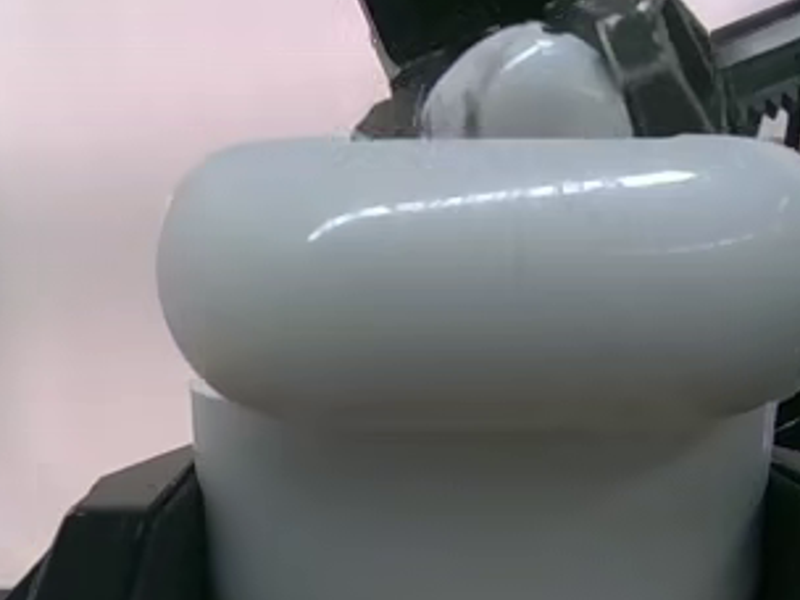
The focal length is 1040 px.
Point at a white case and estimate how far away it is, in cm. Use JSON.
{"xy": [503, 409], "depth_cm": 7.7}
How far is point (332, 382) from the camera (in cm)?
7.6
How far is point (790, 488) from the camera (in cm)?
8.7
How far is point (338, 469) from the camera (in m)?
0.084
